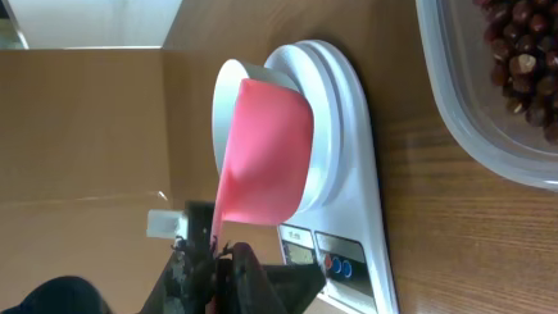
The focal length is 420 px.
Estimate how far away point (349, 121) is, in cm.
29.5
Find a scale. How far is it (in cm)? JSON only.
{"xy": [332, 235], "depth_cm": 32.5}
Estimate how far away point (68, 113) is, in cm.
110.9
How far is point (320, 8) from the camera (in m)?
0.374
